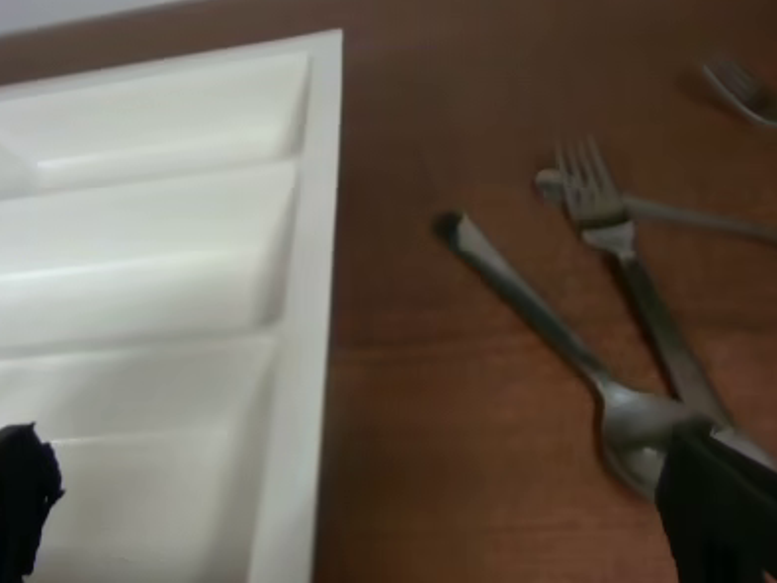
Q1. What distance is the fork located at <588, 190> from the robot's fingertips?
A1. About 27.0 cm.

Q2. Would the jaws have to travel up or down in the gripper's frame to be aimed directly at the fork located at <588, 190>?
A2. Down.

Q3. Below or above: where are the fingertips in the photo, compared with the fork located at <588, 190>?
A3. Below.

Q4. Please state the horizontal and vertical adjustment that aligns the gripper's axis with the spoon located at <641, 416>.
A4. Right 11.0 cm, down 9.4 cm.

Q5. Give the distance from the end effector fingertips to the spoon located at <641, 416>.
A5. About 18.7 cm.

